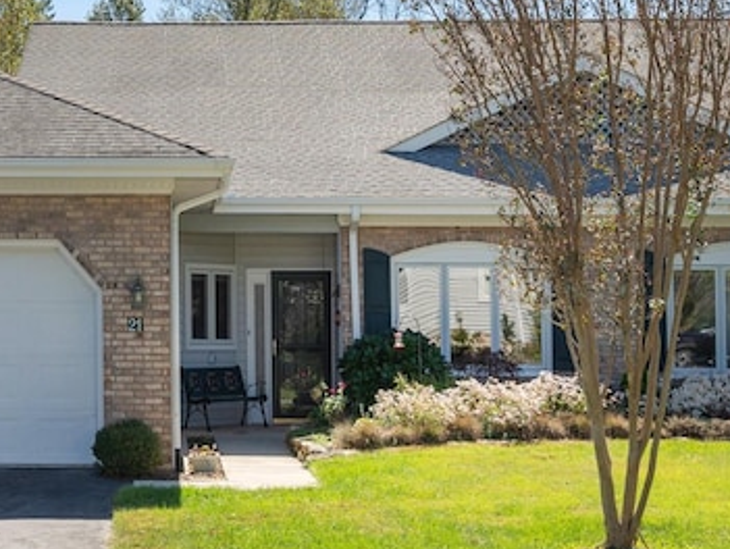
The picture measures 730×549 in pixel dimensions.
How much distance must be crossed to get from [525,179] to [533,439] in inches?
246

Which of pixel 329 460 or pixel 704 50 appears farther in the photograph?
pixel 329 460

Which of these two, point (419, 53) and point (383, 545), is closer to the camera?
point (383, 545)

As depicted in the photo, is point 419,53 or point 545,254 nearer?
point 545,254

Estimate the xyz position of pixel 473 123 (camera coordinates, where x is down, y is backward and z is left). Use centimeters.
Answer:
(-102, -865, -73)

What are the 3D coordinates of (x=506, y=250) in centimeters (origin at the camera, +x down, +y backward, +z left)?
(-17, -897, -98)

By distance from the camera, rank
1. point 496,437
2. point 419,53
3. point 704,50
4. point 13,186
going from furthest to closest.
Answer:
1. point 419,53
2. point 496,437
3. point 13,186
4. point 704,50

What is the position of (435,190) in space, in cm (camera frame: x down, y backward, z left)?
(-108, -1649, -91)

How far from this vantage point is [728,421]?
1551 cm

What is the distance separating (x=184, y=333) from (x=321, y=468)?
4989 millimetres

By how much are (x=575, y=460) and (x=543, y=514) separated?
292 centimetres

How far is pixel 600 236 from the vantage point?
880cm

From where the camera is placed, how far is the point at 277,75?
2095 cm

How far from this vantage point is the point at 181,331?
55.8 ft

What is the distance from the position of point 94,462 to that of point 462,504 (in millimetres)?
3832

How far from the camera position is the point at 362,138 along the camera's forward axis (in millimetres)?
18511

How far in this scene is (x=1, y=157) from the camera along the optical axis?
38.1ft

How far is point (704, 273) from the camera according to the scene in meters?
17.2

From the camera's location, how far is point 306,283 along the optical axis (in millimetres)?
17781

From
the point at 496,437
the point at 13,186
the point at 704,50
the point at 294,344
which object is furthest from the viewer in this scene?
the point at 294,344

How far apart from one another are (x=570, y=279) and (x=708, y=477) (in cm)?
431

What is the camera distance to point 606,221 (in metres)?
8.90

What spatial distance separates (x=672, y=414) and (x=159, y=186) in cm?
726
